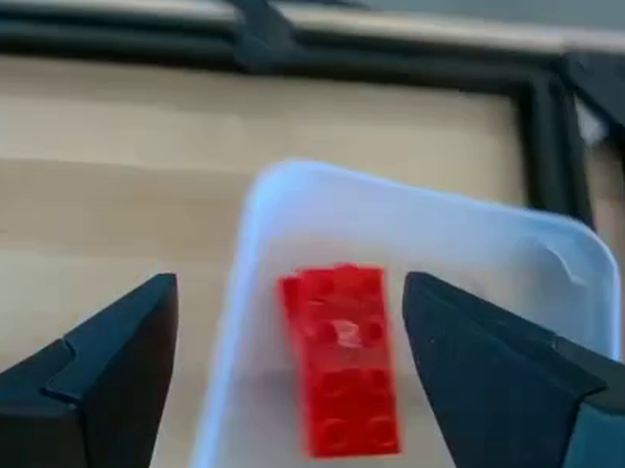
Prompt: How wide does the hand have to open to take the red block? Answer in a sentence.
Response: I'd put it at 33 millimetres.

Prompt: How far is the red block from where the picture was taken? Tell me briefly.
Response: About 184 millimetres.

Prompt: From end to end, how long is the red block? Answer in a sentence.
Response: I make the red block about 62 millimetres.

